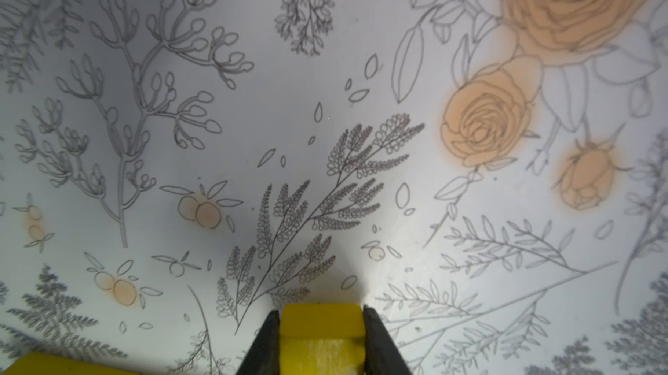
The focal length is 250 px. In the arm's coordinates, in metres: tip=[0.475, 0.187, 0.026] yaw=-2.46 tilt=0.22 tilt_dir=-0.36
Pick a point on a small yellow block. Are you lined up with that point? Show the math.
Small yellow block: pixel (321, 331)
Going straight down, the gripper lands at: (320, 323)
Offset right in the image ≈ 0.001 m
Offset up in the image ≈ 0.007 m, ignoring height (the point only appears below the landing spot because of the viewpoint)
Image right, in the arm's axes = (cos(yaw), sin(yaw)) = (cos(-2.46), sin(-2.46)) = (-0.777, -0.630)
Image up, in the arm's axes = (-sin(yaw), cos(yaw)) = (0.630, -0.777)
Move = offset right × image right + offset up × image up = 0.001 × (-0.777, -0.630) + 0.007 × (0.630, -0.777) = (0.004, -0.006) m
New position = tip + move = (0.475, 0.187) + (0.004, -0.006) = (0.479, 0.181) m
Distance to move = √(0.004² + (-0.006)²) = 0.007 m
Lined up (within 0.02 m)? 0.007 < 0.02, so yes
